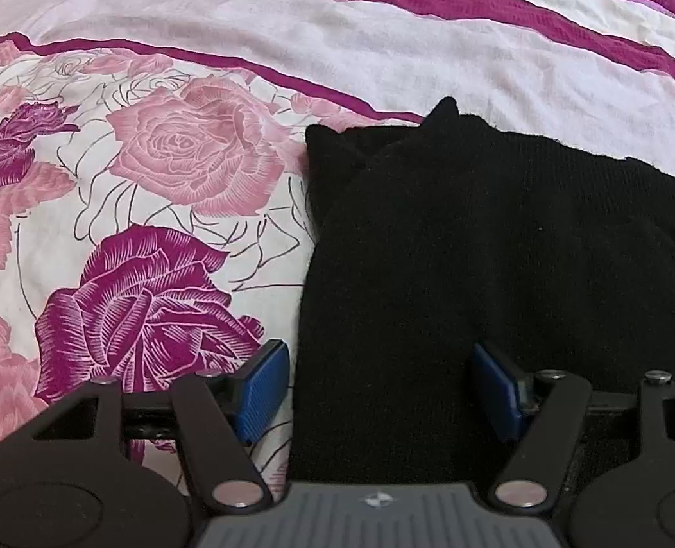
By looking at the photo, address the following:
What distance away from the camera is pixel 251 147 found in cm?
23.9

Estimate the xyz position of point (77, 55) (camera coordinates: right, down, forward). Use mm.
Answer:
(-200, -158, 296)

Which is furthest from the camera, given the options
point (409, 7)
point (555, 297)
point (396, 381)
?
point (409, 7)

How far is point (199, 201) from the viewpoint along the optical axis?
0.687ft

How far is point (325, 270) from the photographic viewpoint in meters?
0.184

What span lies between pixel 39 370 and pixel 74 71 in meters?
0.230

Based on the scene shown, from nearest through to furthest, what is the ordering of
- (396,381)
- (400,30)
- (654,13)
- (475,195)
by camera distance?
(396,381), (475,195), (400,30), (654,13)

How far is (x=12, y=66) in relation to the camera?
285 mm

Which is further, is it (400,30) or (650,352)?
(400,30)

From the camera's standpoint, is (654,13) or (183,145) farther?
(654,13)

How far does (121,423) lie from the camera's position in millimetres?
82

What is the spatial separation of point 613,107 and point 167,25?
1.201 ft

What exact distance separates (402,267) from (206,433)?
4.69 inches

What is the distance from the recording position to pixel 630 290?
191 mm

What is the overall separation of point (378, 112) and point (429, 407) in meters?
0.203

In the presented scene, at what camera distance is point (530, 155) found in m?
0.259

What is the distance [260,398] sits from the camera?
116mm

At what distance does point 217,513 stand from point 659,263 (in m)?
0.234

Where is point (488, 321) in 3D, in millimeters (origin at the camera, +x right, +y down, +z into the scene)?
(56, 18, 172)

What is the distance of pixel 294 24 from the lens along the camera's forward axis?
1.137 feet

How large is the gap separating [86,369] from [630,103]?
42.4cm

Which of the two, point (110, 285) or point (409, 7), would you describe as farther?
point (409, 7)

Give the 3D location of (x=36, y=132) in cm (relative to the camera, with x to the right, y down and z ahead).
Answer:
(-17.5, -7.7, 22.9)
